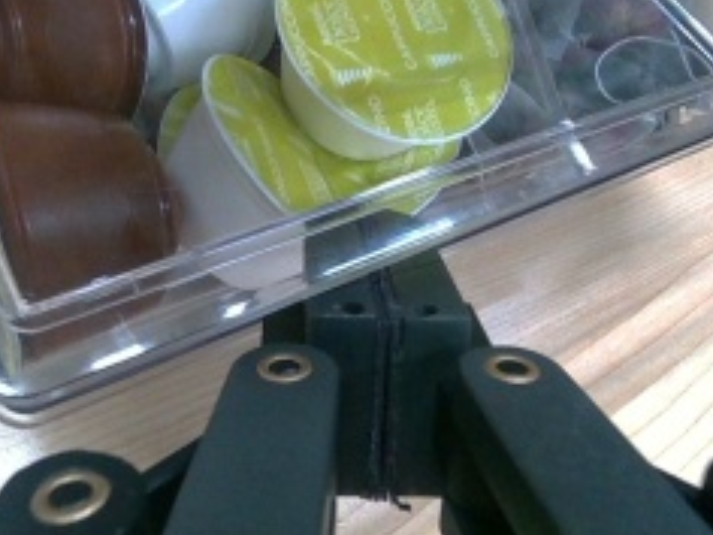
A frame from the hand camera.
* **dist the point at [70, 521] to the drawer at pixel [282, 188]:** 7 cm
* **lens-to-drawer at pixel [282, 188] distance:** 12 cm
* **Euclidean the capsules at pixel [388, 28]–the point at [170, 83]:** 5 cm
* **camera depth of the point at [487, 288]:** 23 cm
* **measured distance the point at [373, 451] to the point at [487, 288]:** 15 cm
